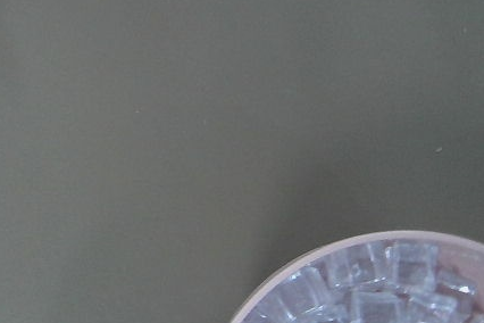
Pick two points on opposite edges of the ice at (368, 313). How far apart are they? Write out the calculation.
Actual size: about 2.4 cm
Endpoints: (351, 312), (400, 315)
Size in the image = sqrt((400 - 351)^2 + (315 - 312)^2) = 49 px
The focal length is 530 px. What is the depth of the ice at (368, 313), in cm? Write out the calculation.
Depth = focal length * actual size / size in the image = 530 * 2.4 / 49 = 26.0 cm
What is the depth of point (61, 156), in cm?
34.2
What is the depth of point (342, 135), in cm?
34.0
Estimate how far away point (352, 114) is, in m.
0.341
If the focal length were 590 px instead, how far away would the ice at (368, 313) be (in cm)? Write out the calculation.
Depth = focal length * actual size / size in the image = 590 * 2.4 / 49 = 28.9 cm
